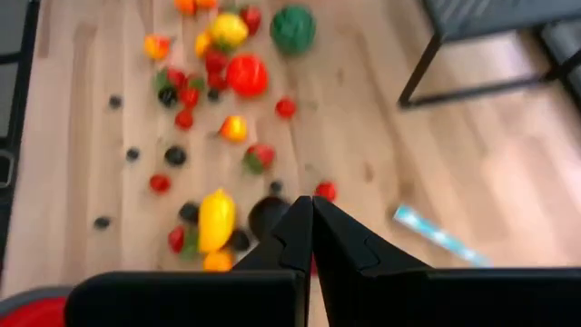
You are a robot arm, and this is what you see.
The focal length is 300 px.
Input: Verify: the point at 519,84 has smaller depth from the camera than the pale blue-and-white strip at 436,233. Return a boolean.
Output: false
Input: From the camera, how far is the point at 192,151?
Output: 37.8 cm
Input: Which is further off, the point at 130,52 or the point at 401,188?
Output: the point at 130,52
